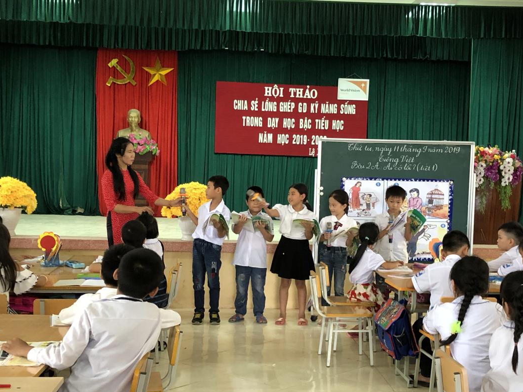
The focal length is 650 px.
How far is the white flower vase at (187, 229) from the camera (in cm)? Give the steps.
Endpoints: (187, 216), (187, 240)
Actual size ≈ 23.0 cm
Apparent size = 240 - 216 = 24 px
Depth = focal length * actual size / apparent size = 650 * 23.0 / 24 = 622.9 cm
